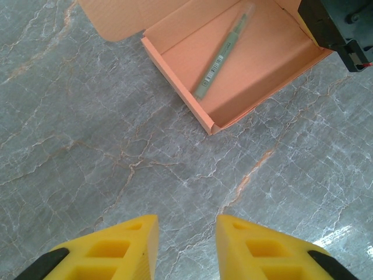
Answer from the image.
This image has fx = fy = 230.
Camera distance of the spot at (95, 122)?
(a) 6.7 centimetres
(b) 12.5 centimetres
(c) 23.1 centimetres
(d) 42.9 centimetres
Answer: c
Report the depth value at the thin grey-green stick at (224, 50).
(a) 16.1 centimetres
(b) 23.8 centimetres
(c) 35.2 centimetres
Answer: b
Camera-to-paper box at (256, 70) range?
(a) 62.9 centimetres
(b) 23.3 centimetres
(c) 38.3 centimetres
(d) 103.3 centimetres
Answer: b
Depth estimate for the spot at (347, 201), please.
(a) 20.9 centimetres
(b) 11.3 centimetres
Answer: a
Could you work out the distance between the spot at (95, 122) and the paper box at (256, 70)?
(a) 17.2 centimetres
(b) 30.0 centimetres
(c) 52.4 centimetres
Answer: a
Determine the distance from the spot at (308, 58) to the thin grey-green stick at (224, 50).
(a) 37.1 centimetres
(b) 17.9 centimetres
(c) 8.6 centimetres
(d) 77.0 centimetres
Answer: c
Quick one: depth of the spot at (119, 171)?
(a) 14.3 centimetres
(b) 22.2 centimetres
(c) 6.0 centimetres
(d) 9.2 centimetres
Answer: b
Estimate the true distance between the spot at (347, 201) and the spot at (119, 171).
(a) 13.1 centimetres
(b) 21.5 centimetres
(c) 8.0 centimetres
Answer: b
